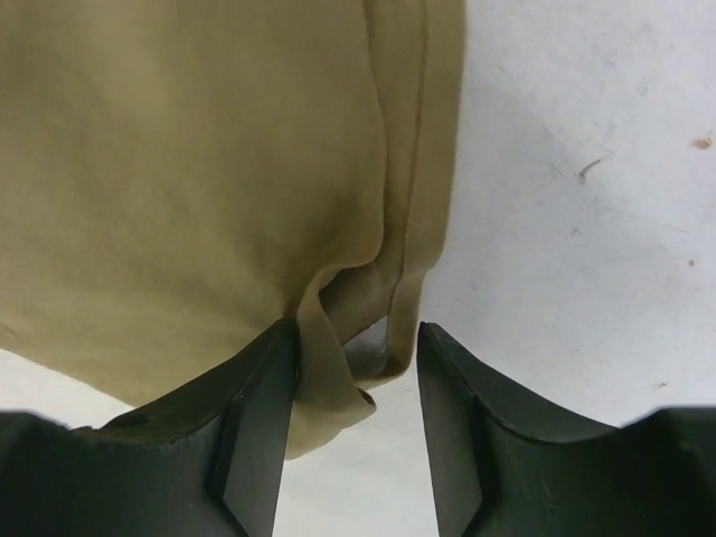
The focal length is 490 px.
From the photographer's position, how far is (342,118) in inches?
4.37

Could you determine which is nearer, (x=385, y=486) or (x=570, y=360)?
(x=570, y=360)

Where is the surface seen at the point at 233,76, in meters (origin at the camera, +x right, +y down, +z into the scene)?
(-0.027, -0.042, 0.105)

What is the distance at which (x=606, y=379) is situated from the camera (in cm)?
18.3

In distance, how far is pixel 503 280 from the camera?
0.148 meters

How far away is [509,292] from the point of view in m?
0.151

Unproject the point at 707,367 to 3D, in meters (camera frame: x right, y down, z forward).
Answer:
(0.134, 0.038, 0.182)

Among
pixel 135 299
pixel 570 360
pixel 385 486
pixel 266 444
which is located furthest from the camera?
pixel 385 486

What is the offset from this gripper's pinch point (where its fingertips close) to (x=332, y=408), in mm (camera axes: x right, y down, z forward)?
(-8, 28, 9)

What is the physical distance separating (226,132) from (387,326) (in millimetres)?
75

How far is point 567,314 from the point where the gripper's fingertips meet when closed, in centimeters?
7.1

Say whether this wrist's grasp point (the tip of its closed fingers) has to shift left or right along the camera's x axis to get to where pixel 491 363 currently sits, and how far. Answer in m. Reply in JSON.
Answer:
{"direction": "right", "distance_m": 0.049}

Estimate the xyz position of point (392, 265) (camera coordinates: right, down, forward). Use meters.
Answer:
(0.010, -0.001, 0.136)

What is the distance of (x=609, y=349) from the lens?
0.172 meters

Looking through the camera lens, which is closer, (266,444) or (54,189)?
(266,444)

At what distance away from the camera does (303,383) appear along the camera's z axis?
152 mm

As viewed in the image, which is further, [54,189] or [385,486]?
[385,486]

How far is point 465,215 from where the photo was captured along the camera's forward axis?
0.431ft

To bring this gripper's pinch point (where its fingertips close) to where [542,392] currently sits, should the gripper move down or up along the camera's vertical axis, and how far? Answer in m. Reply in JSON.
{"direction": "down", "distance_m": 0.030}

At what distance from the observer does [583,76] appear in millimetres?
109

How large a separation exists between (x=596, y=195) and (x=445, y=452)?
0.082 metres

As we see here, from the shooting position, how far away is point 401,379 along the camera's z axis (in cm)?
17.5

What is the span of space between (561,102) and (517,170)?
0.062ft

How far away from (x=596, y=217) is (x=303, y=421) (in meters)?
0.112

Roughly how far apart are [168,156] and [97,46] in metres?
0.026

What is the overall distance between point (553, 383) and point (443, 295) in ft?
0.222

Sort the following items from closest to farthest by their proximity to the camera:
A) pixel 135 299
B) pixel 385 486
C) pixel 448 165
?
pixel 448 165 → pixel 135 299 → pixel 385 486
